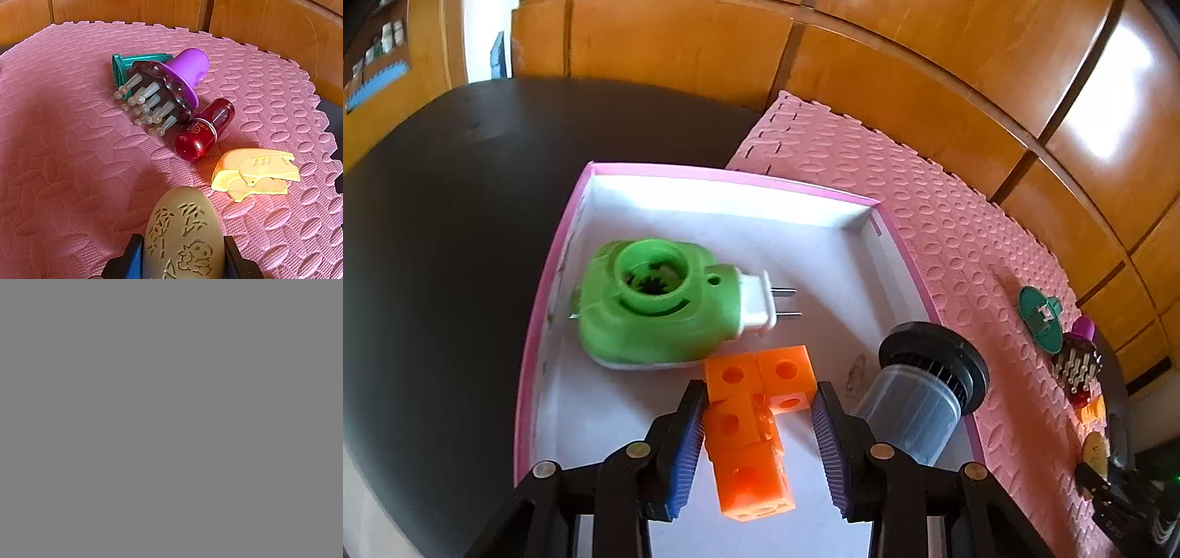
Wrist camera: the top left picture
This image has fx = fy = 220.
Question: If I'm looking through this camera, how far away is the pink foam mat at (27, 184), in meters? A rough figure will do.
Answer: 0.14m

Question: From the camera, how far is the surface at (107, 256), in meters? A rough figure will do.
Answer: 0.11m

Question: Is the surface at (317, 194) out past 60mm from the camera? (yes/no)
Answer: yes

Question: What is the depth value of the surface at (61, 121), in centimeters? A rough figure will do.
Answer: 19cm

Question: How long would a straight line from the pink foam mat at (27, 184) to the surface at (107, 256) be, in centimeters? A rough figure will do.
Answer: 9cm

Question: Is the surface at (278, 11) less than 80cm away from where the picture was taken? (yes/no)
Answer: yes

